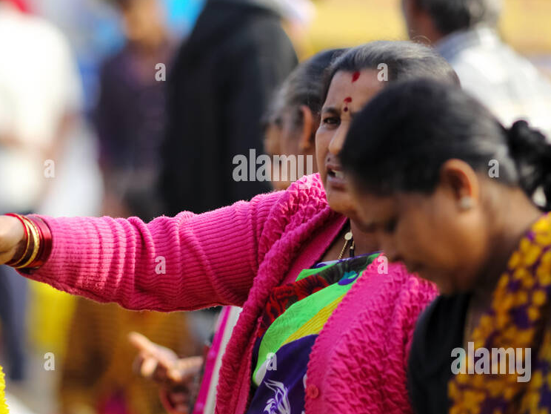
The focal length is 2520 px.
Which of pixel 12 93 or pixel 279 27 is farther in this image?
pixel 12 93

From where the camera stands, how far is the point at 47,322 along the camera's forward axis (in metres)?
13.4

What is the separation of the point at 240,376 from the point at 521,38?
35.6ft

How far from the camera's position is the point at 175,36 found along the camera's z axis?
17638 mm

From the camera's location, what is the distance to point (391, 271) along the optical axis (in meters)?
4.48

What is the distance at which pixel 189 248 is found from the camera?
16.9 ft

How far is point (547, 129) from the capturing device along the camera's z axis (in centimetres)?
781

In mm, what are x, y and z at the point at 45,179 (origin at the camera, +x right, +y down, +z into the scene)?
(-1430, -168, 15654)

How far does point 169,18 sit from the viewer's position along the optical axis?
18.4m

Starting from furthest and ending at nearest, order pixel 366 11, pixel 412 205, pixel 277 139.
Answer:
pixel 366 11 → pixel 277 139 → pixel 412 205

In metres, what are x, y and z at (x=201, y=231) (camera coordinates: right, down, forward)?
(-0.15, 0.05, 5.19)

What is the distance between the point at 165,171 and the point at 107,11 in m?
11.1

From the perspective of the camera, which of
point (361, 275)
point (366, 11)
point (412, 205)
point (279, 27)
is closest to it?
point (412, 205)

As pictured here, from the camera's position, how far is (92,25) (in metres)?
21.1

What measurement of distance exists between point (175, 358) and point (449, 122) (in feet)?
10.4

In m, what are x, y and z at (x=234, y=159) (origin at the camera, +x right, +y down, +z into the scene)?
(-0.15, -0.17, 8.94)

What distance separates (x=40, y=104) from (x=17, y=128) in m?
0.25

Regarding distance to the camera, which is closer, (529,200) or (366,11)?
(529,200)

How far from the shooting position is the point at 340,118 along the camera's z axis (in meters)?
4.71

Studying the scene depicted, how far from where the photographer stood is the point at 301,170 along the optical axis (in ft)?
21.6

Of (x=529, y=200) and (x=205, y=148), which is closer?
(x=529, y=200)

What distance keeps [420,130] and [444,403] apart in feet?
1.48

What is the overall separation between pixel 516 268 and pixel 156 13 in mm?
13095
